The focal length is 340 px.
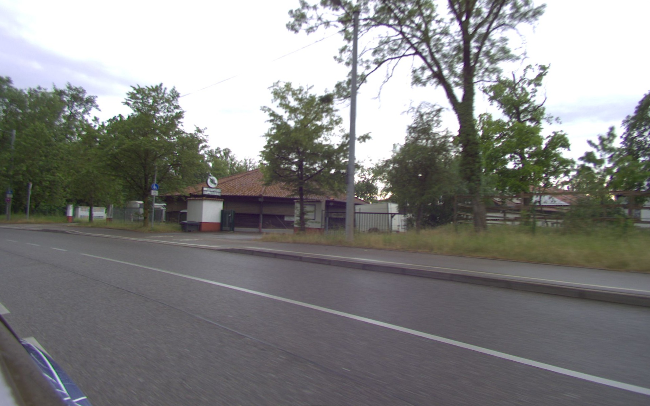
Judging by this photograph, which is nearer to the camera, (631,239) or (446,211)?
(631,239)

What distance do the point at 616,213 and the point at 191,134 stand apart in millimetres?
22756

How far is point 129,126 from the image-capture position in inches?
900

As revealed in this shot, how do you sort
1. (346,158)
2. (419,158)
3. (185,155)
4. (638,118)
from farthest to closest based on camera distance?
(638,118) > (185,155) > (346,158) > (419,158)

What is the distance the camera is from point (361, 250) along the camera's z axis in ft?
33.3

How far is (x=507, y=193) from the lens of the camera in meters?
14.8

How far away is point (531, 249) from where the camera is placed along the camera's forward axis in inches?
355

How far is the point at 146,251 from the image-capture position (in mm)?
11099

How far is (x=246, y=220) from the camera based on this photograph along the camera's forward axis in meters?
26.1

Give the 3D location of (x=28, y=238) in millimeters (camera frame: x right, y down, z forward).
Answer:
(-14470, 1767, 16747)

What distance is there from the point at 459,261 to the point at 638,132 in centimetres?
3635

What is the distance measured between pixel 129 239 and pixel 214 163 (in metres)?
62.1

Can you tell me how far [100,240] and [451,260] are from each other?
14941 millimetres

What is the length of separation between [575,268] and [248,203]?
21704 mm

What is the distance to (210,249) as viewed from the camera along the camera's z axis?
11.6m

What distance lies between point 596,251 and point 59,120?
53.6 metres

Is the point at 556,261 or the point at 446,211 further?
the point at 446,211

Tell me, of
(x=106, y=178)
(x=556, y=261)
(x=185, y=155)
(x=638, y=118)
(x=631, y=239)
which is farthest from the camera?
(x=638, y=118)

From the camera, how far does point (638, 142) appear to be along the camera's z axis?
3215 centimetres

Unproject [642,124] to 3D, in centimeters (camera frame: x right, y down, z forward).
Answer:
(3015, -701, 3156)

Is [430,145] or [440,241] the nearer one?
[440,241]

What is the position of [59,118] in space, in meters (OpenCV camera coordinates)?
(-33.03, -10.21, 42.78)

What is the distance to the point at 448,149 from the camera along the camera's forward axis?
13991 millimetres
